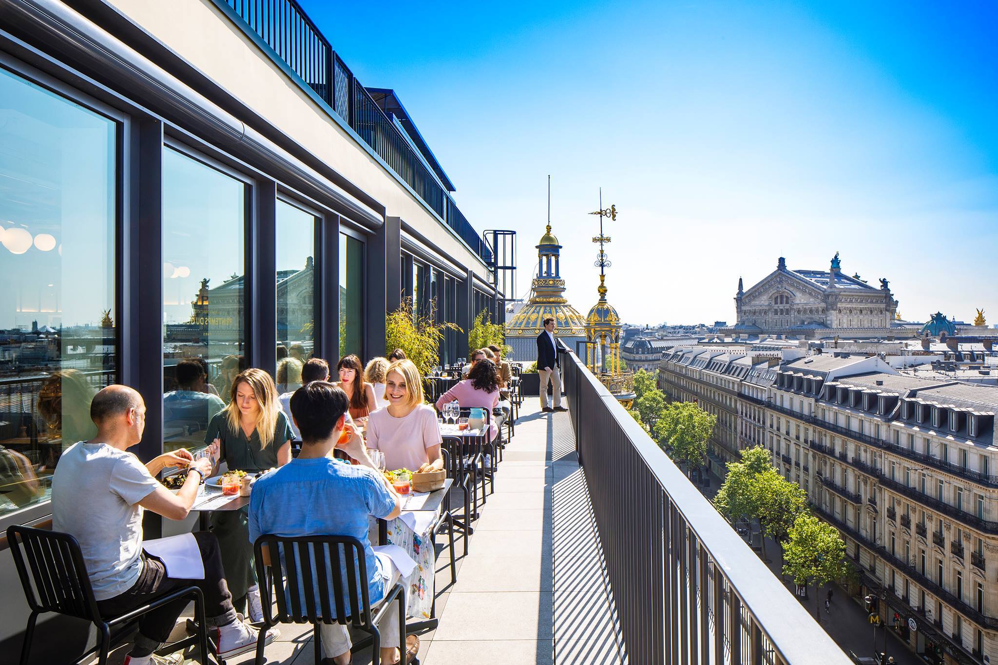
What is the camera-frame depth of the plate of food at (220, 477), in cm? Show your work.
Edge pixels: (205, 479), (249, 474)
Physical span across the view ≈ 27.4 cm
Apparent span = √((249 − 205)² + (479 − 474)²) = 44 px
Focal length ≈ 600 px
Depth = focal length × physical span ÷ apparent span = 600 × 27.4 ÷ 44 = 373.6 cm
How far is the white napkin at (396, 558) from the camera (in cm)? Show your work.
Edge pixels: (375, 545), (409, 575)
Physical span across the view ≈ 23.3 cm
Apparent span = √((409 − 375)² + (575 − 545)²) = 45 px
Depth = focal length × physical span ÷ apparent span = 600 × 23.3 ÷ 45 = 310.7 cm
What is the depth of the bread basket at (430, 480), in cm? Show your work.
Edge pixels: (411, 483), (445, 478)
Physical span across the view ≈ 21.6 cm
Apparent span = √((445 − 411)² + (483 − 478)²) = 34 px
Depth = focal length × physical span ÷ apparent span = 600 × 21.6 ÷ 34 = 381.2 cm
